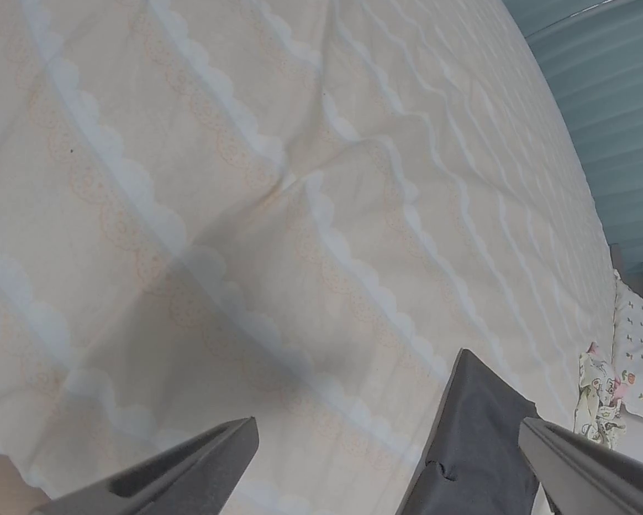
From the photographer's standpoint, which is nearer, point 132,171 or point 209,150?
point 132,171

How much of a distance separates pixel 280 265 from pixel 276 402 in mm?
81

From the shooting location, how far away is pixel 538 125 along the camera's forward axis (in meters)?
0.544

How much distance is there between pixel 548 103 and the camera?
2.321ft

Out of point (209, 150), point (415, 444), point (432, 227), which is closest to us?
point (209, 150)

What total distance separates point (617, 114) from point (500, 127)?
48.80 inches

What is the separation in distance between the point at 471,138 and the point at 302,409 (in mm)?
354

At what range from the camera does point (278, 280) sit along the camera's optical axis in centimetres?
17.2

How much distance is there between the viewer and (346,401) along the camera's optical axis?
178 millimetres

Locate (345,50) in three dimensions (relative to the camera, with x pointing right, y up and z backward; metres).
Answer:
(0.013, 0.185, -0.229)

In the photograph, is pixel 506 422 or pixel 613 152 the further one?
pixel 613 152

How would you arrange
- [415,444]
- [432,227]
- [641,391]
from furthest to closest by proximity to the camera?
1. [641,391]
2. [432,227]
3. [415,444]

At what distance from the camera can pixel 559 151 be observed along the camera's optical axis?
0.637 m

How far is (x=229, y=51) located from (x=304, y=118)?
72 millimetres

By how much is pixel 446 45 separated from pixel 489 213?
26.4cm

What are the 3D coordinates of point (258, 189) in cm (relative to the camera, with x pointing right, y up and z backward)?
(-3.8, 4.1, -17.5)

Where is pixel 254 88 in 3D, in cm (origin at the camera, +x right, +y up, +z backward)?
(-4.8, 11.3, -18.2)

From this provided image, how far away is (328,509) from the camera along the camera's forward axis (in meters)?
0.152

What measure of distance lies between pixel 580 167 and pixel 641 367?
926mm

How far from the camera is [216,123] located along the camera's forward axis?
16.7 cm

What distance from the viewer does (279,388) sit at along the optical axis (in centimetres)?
15.9

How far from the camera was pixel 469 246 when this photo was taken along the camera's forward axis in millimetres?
277

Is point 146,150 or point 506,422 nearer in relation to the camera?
point 146,150
